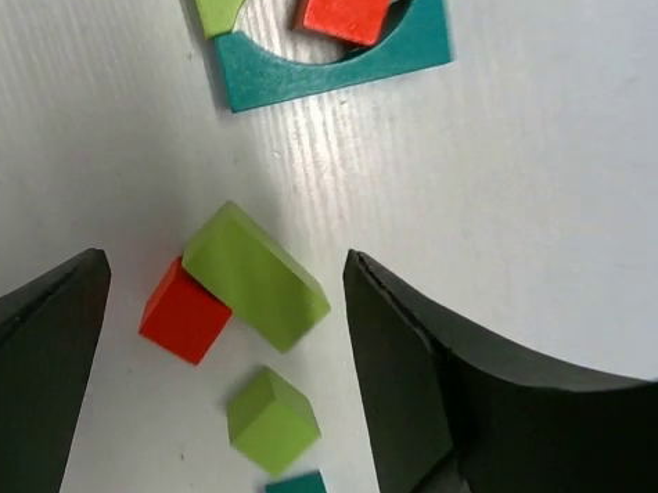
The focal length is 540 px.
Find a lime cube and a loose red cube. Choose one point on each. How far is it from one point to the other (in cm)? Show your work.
Lime cube: pixel (272, 421), depth ≈ 19.9 cm
Loose red cube: pixel (180, 315), depth ≈ 18.7 cm
Difference across the image ≈ 5.3 cm
Depth difference = 19.9 - 18.7 = 1.2 cm
Total distance = sqrt(difference across the image^2 + depth difference^2) = sqrt(5.3^2 + 1.2^2) = 5.4 cm
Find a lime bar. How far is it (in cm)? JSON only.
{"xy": [255, 276], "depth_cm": 18.6}
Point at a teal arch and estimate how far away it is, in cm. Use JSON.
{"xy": [340, 64], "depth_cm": 17.4}
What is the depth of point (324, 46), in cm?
19.5
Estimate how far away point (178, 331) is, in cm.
18.8
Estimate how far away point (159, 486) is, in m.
0.23
